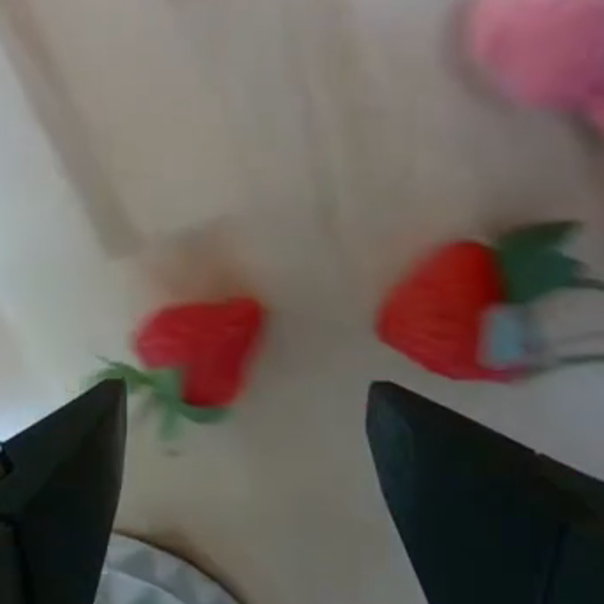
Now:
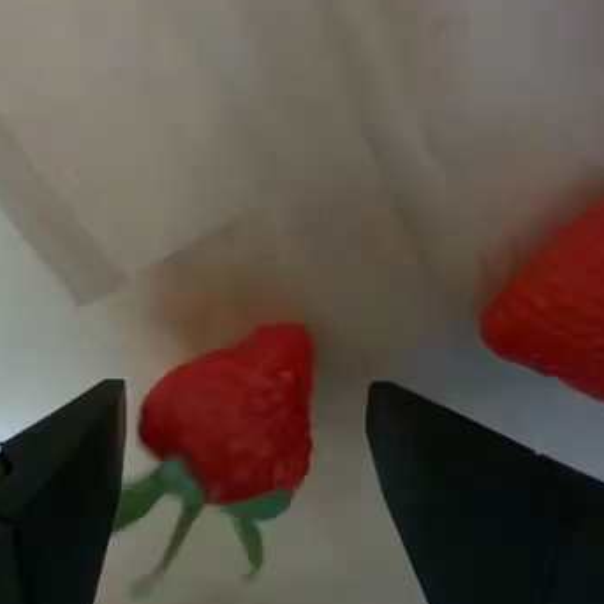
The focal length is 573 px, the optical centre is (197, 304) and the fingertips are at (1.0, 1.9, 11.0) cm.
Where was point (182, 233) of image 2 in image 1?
[186, 218]
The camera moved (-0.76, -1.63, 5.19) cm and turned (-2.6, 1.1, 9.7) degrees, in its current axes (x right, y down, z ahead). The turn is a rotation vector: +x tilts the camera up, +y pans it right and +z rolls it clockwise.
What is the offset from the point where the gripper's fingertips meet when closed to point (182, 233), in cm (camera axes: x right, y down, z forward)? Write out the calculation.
Match in image 1: (186, 218)
Lens distortion: small
Corrected for the turn = (186, 218) rotated by (2.6, -1.1, -9.7) degrees = (158, 195)
Disparity in y = 195 - 233 = -38 px
Pixels from centre = 195 - 304 = -109 px
Depth = (focal length * move down - pixels from centre * move ahead) / disparity = (573 * (-1.63) - (-109) * 5.19) / (-38) = (-933.99 - (-565.71)) / (-38) = -368.28 / (-38) = 9.7 cm
Right of the camera = (x - centre x) * depth / focal length = (182 - 197) * 9.7 / 573 = -0.3 cm
Down from the camera = (y - centre y) * depth / focal length = (233 - 304) * 9.7 / 573 = -1.2 cm
From the fingertips = (right, down, depth) - fingertips = (-0.3, -1.2, 9.7) - (1.0, 1.9, 11.0) = (-1.3, -3.1, -1.3) cm
If I closed now, would that point be between the fingertips? no
